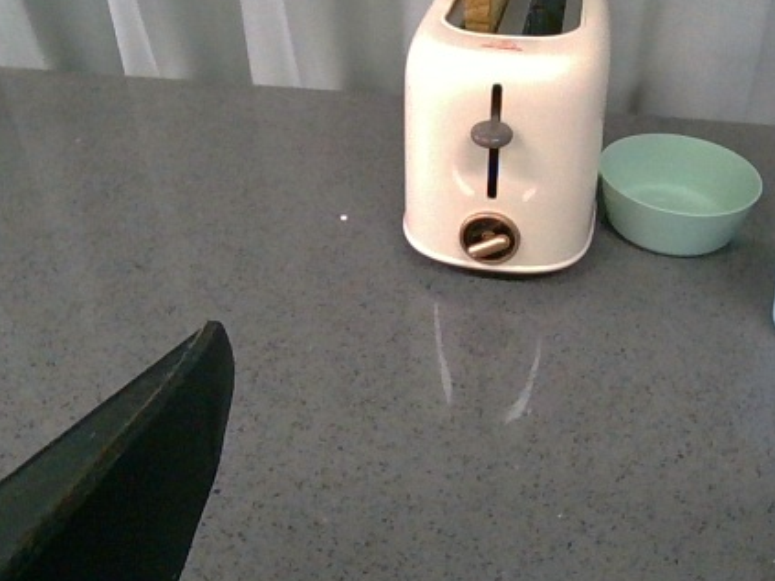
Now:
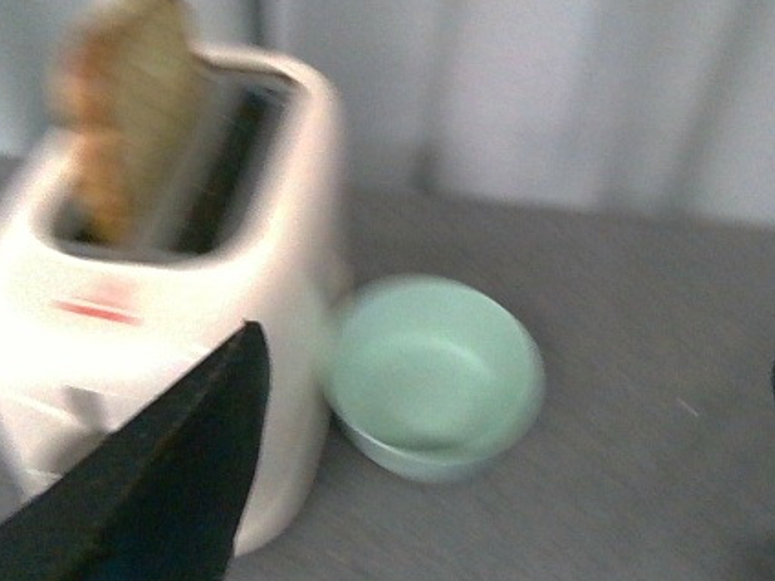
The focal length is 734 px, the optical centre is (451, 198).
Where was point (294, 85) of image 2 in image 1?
out of view
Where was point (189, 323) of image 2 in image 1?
[554, 52]
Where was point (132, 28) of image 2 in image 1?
out of view
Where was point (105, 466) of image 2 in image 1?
on the gripper
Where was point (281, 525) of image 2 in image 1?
[574, 269]
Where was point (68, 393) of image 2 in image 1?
[488, 87]
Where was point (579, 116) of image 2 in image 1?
[769, 33]
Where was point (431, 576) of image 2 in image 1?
[690, 304]
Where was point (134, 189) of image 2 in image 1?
[491, 12]
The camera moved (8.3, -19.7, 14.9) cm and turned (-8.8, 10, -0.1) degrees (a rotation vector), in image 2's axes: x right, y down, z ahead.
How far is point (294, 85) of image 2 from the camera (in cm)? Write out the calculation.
In image 1: out of view, so can't triangulate
Depth by eye: about 39.5 cm
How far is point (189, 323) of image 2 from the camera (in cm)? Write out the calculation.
In image 1: (554, 52)
Lens distortion: small
Corrected for the turn = (554, 52) rotated by (8.8, -10, 0.1) degrees = (427, -68)
Shift in y = -68 - 323 = -391 px
Pixels from centre = -68 - 198 = -266 px
Depth = (focal length * move down - pixels from centre * move ahead) / shift = (734 * (-19.7) - (-266) * 14.9) / (-391) = (-14459.8 - (-3963.4)) / (-391) = -10496.4 / (-391) = 26.8 cm
